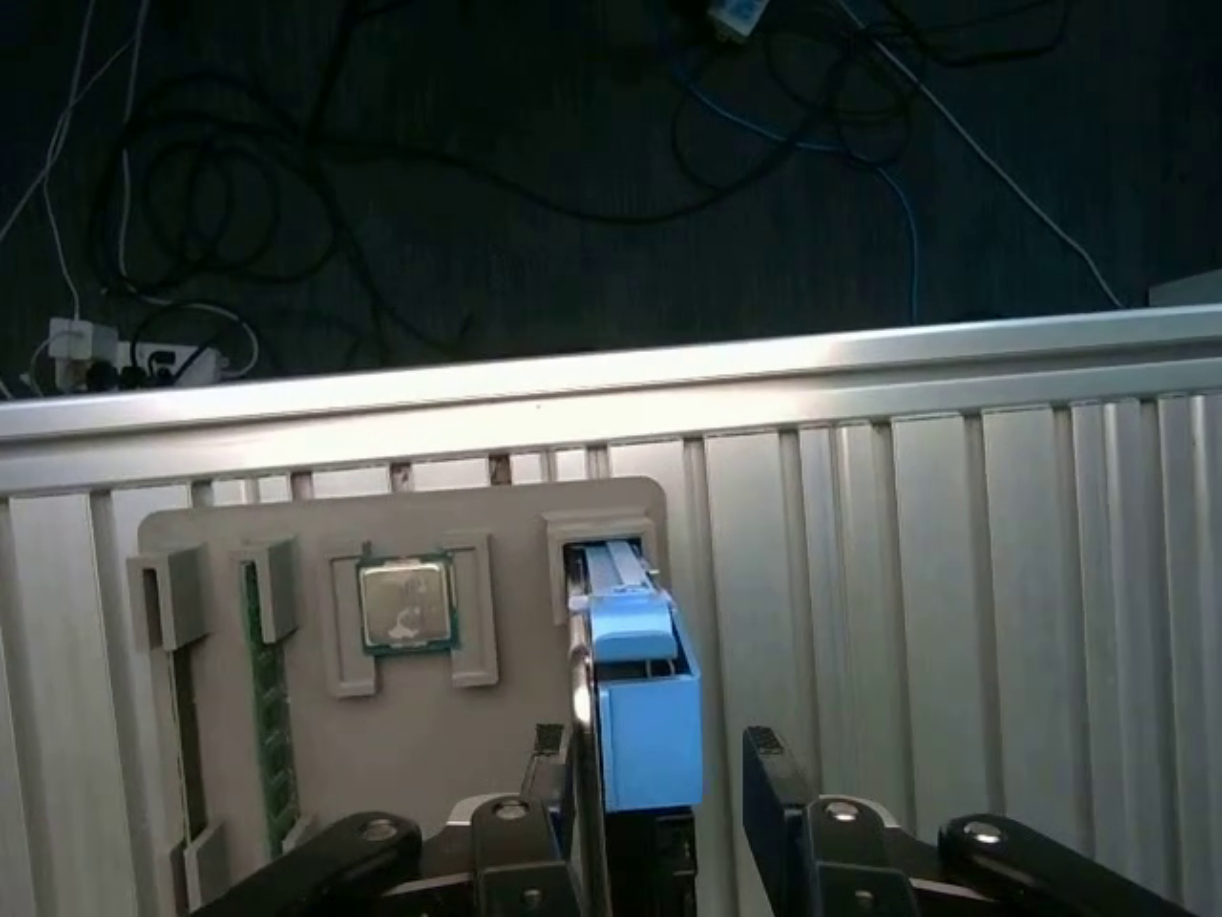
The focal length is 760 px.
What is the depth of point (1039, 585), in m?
0.322
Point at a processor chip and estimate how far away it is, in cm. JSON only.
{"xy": [405, 602], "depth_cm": 28.8}
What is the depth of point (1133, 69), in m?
1.180
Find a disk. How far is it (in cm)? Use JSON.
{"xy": [631, 667], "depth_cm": 15.4}
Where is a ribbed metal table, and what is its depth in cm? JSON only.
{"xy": [953, 572], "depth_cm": 32.0}
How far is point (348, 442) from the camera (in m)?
0.305
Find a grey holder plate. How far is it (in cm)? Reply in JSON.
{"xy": [230, 518], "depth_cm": 29.5}
